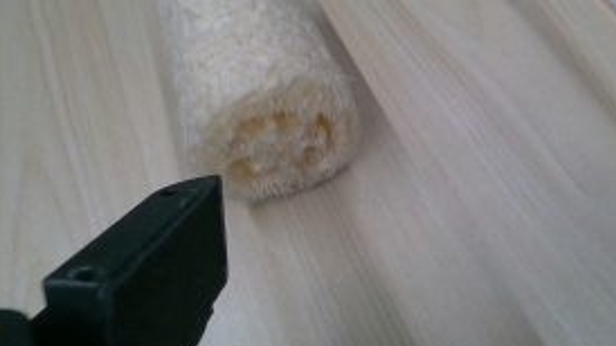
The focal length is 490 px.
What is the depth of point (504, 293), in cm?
14.0
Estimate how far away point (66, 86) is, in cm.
18.9
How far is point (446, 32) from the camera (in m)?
0.191
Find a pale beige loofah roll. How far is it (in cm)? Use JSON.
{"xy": [259, 82], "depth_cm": 12.0}
